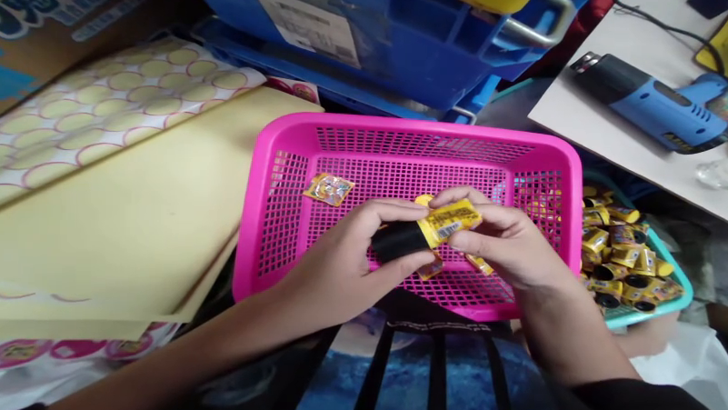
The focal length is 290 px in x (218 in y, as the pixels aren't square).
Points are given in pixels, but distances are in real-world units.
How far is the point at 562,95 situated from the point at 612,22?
22.4cm

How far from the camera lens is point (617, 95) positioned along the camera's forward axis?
1.101 ft

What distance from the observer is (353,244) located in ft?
0.611

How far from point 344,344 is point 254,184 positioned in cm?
19.0

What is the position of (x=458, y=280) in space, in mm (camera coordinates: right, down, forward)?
(121, 124, 366)

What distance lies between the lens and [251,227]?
0.293 metres

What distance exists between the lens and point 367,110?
39.1 centimetres

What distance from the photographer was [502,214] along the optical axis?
0.697 feet

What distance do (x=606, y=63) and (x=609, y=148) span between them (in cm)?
16.2

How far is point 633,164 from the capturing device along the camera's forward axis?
0.377 m

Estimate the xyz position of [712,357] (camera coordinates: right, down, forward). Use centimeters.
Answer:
(70.1, 40.9, 53.9)

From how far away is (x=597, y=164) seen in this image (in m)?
0.526

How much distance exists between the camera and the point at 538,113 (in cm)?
37.4

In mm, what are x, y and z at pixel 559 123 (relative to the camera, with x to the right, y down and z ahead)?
(293, -159, 372)

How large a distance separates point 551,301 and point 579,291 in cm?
2.4

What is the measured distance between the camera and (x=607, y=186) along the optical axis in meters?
0.525

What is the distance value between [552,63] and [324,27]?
0.586m

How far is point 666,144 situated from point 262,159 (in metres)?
0.554
